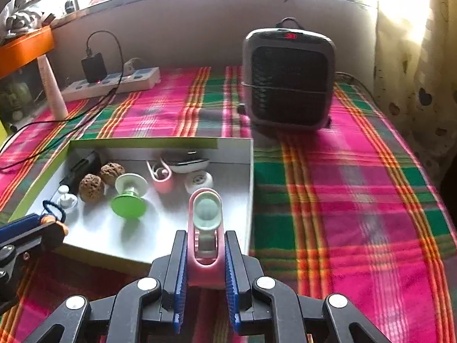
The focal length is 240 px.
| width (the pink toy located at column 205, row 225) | 17 mm |
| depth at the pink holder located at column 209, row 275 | 102 mm |
